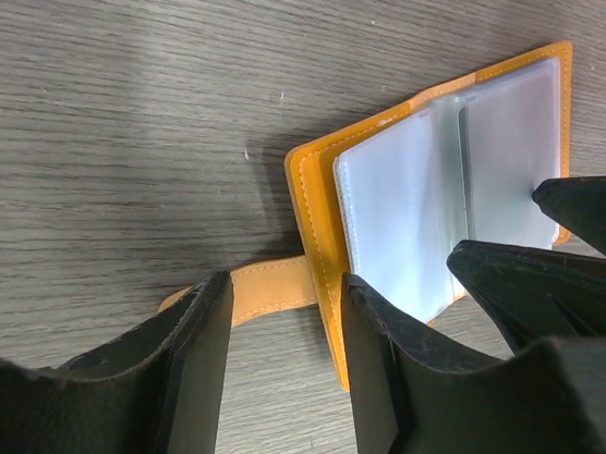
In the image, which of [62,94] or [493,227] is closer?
[62,94]

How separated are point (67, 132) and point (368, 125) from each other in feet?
0.32

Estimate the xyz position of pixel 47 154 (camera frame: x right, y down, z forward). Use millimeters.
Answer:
(-72, -20, 118)

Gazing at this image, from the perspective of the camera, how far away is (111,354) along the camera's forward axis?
77 mm

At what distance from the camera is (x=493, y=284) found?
147mm

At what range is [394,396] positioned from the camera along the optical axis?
0.07 metres

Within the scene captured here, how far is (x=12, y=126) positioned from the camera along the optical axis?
0.369 ft

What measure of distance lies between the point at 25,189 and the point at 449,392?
0.395 feet

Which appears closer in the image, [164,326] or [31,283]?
[164,326]

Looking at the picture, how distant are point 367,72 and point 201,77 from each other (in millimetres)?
63

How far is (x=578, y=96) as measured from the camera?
0.721ft

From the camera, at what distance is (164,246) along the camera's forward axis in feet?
0.46

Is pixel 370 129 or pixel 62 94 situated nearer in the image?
pixel 62 94

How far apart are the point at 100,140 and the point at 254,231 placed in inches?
2.29

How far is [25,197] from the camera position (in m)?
0.12

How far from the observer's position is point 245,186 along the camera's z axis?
5.83 inches

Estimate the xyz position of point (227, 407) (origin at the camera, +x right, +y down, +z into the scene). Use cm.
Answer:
(-3.0, 7.2, 16.8)

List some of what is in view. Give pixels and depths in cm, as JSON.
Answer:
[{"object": "card holder", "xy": [424, 187], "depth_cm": 16.7}]
